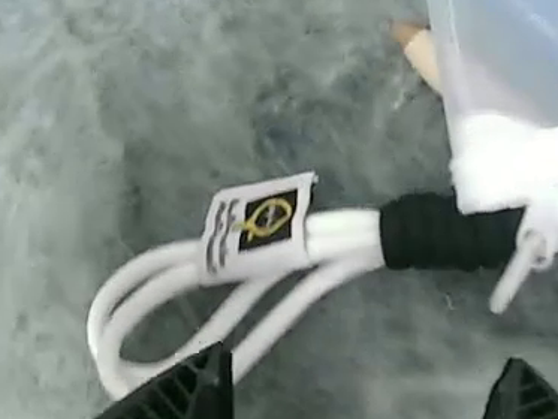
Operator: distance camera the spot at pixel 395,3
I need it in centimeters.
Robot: 17cm
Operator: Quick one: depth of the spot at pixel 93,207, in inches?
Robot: 8in
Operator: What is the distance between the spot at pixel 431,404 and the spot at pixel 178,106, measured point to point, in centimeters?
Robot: 10cm
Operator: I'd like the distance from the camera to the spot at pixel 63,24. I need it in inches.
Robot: 8in
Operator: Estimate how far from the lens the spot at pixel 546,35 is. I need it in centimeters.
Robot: 16cm
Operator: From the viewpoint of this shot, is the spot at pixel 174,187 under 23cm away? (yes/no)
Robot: Yes
